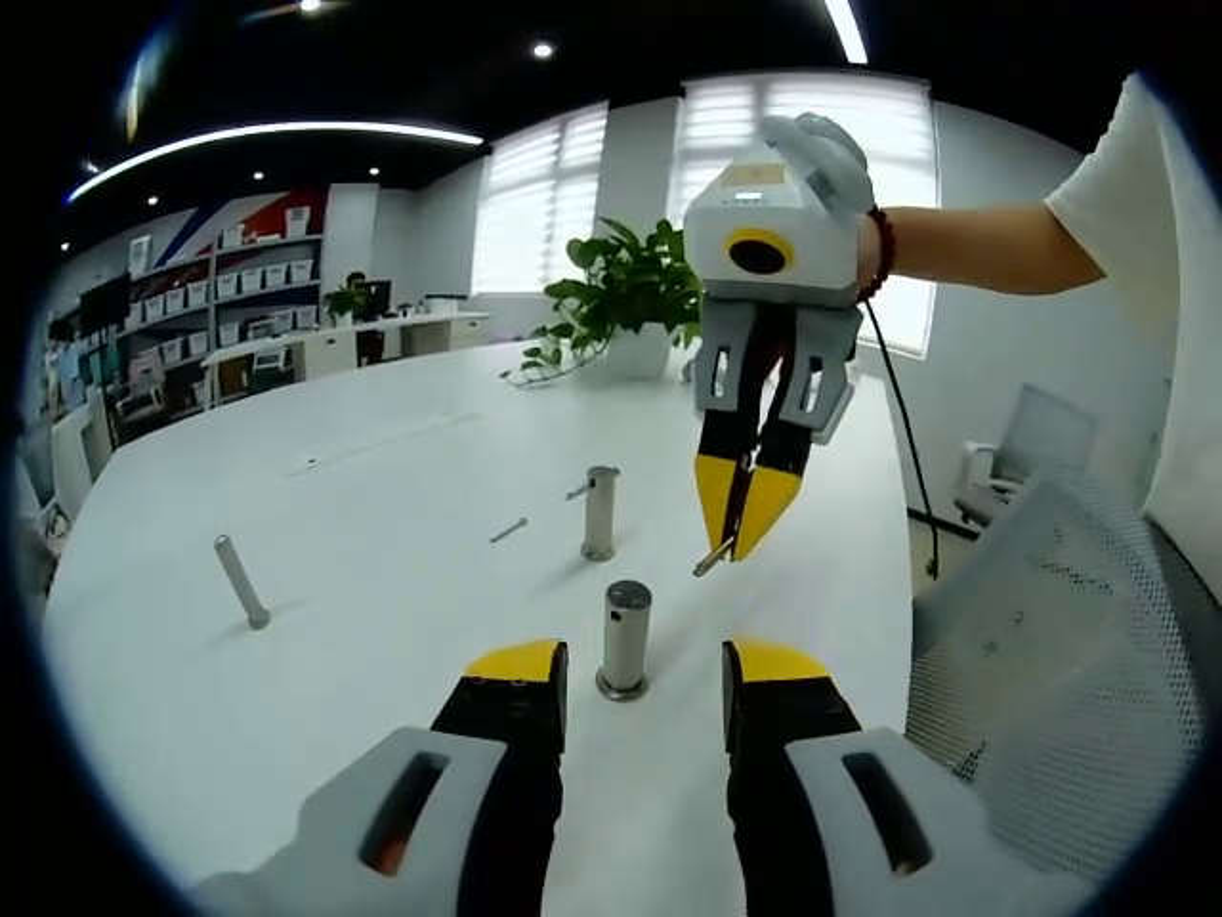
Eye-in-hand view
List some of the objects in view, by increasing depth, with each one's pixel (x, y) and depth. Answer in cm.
- silver metal cylinder: [623, 673], 17.1 cm
- silver metal cylinder: [598, 545], 27.8 cm
- green potted plant: [636, 298], 75.4 cm

